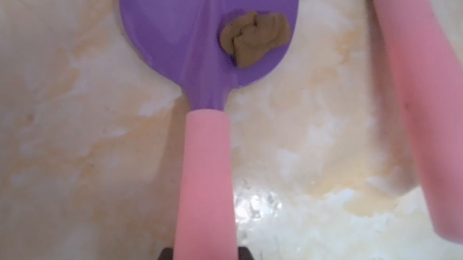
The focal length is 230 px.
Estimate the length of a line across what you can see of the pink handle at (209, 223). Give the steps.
Physical size ~ 2.0 cm
Edges: (177, 223), (234, 223)
Apparent size = 234 - 177 = 57 px
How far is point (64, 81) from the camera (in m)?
0.092
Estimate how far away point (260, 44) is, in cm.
9.5
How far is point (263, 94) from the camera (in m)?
0.105
